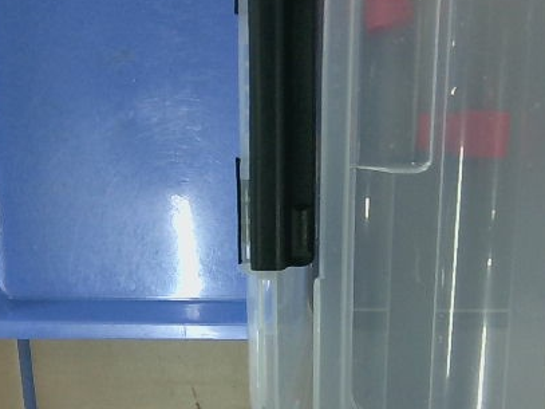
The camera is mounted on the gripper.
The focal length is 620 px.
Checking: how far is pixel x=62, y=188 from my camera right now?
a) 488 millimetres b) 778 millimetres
a
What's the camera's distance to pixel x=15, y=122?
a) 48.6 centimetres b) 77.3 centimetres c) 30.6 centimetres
a
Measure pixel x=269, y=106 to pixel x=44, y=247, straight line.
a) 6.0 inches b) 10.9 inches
b
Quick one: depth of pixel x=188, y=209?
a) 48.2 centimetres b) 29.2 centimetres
a
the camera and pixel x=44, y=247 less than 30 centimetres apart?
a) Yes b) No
b
